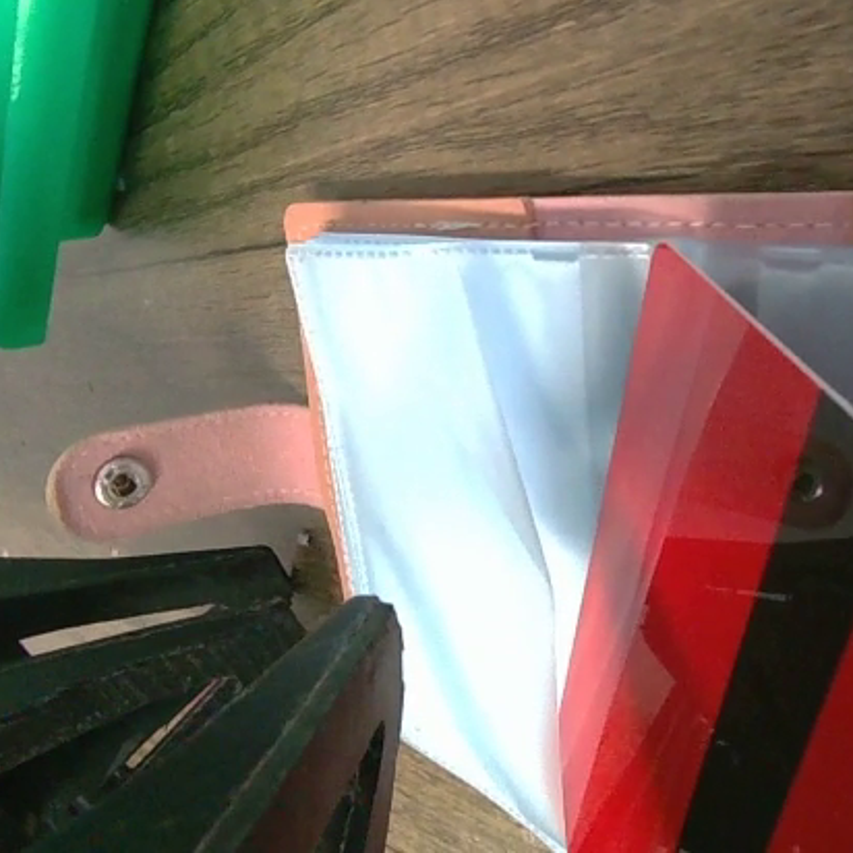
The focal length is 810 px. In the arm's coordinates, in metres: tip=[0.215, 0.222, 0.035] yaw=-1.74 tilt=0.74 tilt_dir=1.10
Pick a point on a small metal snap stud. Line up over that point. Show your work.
Small metal snap stud: pixel (125, 481)
Where the gripper would land: (668, 577)
Gap right in the image ≈ -0.094 m
Gap up in the image ≈ -0.002 m
Image right, in the arm's axes = (cos(yaw), sin(yaw)) = (cos(-1.74), sin(-1.74)) = (-0.168, -0.986)
Image up, in the arm's axes = (-sin(yaw), cos(yaw)) = (0.986, -0.168)
Move = gap right × image right + gap up × image up = -0.094 × (-0.168, -0.986) + (-0.002) × (0.986, -0.168) = (0.014, 0.093) m
Goal = tip + move = (0.215, 0.222) + (0.014, 0.093) = (0.229, 0.315) m
Distance to move = √(0.014² + 0.093²) = 0.094 m
Already lined up (within 0.02 m)? 0.094 ≥ 0.02, so no
